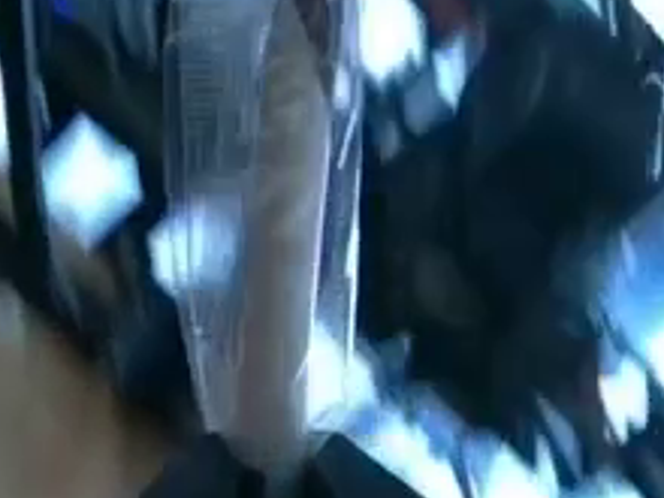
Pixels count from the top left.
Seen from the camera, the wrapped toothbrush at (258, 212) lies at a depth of 9.8 cm.
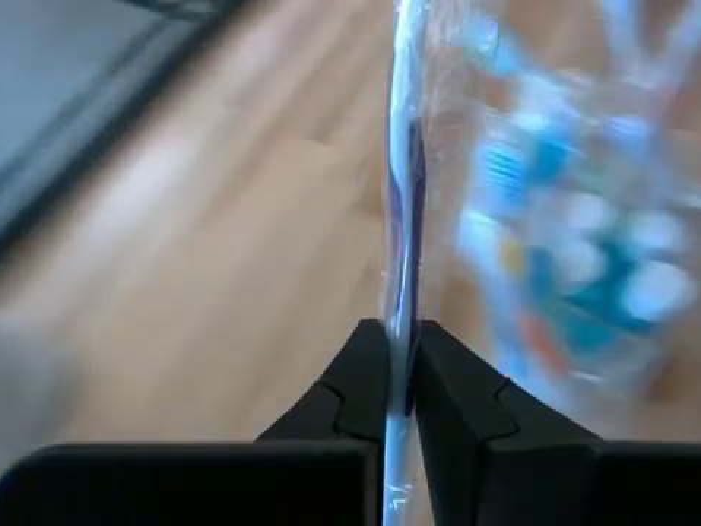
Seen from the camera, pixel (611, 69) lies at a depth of 39.9 cm.
